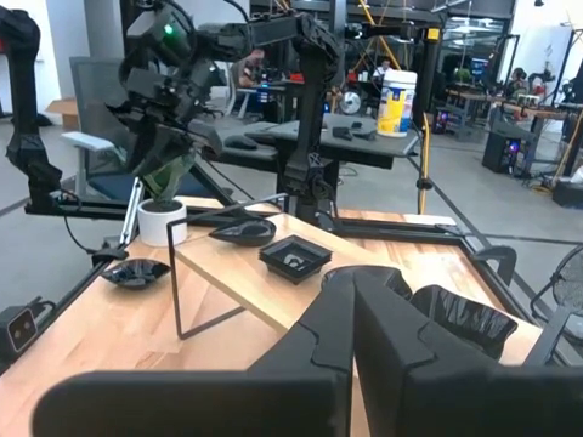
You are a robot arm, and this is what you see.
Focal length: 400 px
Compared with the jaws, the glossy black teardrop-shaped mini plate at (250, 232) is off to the left.
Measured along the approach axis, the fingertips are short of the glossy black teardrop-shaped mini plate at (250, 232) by 0.376 meters.
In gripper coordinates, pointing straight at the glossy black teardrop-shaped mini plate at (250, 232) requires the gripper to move down.
